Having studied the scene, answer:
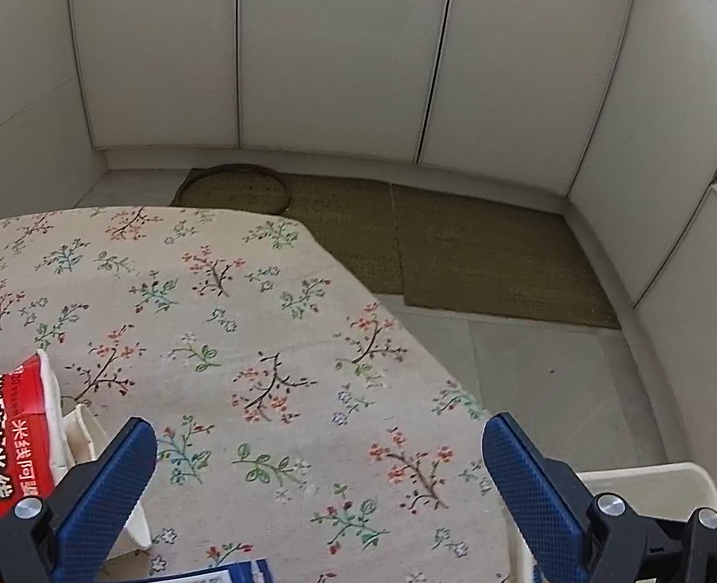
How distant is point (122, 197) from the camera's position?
2.739 feet

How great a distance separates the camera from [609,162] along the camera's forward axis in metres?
0.740

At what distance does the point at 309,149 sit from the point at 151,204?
0.379 meters

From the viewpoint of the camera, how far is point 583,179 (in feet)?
2.789

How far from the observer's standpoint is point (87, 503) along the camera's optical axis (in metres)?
0.062

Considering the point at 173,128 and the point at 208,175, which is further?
the point at 208,175

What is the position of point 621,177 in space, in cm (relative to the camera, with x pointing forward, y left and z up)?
(70.0, -55.4, 24.0)

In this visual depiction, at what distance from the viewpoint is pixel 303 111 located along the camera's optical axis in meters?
0.802

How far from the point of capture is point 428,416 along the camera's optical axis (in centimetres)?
26.5

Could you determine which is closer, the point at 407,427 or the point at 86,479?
the point at 86,479

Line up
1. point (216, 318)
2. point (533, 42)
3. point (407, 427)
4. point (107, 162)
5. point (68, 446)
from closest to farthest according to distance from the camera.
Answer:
1. point (68, 446)
2. point (407, 427)
3. point (216, 318)
4. point (533, 42)
5. point (107, 162)

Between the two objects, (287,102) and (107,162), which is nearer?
(287,102)

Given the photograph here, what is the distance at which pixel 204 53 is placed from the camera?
69.0cm

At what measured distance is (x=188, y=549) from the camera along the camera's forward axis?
17.5 centimetres

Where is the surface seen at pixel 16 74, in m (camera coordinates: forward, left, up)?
(0.481, 0.631, 0.431)

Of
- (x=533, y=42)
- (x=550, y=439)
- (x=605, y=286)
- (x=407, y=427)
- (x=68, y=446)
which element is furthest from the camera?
(x=605, y=286)

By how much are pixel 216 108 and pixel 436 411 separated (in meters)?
0.791

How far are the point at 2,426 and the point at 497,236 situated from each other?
91.2 centimetres

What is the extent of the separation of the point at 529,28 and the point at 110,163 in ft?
3.430

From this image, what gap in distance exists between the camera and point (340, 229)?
817mm

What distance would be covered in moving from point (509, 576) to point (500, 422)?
0.166 metres

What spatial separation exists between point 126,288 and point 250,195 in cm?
61.9

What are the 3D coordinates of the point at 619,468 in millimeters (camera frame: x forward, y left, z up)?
(511, -430, -274)
